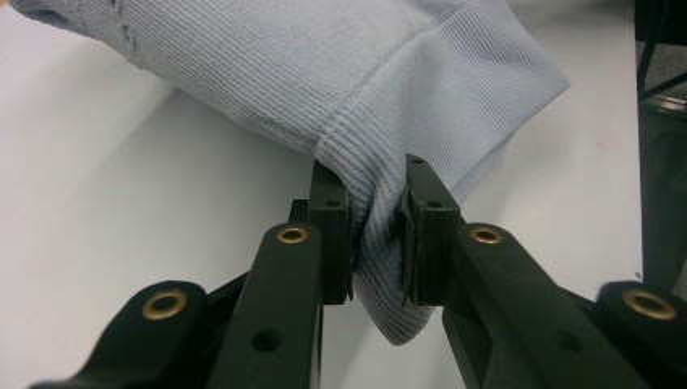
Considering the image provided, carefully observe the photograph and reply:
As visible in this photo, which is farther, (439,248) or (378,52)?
(378,52)

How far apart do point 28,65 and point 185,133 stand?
0.521ft

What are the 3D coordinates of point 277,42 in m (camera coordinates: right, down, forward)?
(-0.018, -0.041, 0.095)

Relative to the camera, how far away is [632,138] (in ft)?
0.637

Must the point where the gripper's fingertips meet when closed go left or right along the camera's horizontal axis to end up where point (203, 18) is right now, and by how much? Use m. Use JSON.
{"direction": "left", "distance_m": 0.042}

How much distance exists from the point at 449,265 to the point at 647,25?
30.4 cm

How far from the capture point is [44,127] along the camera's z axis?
0.730ft

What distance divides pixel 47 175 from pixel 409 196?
21.6 centimetres

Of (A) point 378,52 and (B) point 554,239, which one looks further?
(B) point 554,239

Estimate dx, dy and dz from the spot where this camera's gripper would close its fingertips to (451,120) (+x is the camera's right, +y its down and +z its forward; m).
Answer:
(0.039, -0.025, 0.034)

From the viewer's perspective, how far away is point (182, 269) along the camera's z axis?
16.3 cm

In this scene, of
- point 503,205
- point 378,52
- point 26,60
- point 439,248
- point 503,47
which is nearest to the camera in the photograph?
point 439,248

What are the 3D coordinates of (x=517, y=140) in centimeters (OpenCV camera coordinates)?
(9.8, -3.1, 19.7)

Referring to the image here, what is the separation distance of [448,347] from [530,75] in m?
0.124

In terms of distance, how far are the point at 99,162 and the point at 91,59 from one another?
11.3 cm

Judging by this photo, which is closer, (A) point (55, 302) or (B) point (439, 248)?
(B) point (439, 248)

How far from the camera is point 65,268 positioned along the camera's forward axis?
167 mm

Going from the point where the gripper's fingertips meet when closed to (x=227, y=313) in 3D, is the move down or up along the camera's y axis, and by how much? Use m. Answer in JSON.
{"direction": "down", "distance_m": 0.028}

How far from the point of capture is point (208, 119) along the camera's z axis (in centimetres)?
22.0

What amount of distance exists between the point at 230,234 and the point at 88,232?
0.074m

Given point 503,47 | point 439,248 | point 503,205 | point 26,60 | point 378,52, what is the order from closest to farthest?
point 439,248
point 378,52
point 503,47
point 503,205
point 26,60

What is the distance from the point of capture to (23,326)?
15.2cm

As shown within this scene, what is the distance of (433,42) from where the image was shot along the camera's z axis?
0.133 metres

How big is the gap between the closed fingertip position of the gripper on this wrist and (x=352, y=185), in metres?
0.012

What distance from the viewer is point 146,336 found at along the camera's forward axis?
5.2cm

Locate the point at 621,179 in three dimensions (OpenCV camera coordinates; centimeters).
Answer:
(14.3, -0.8, 17.9)

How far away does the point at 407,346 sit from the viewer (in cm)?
14.1
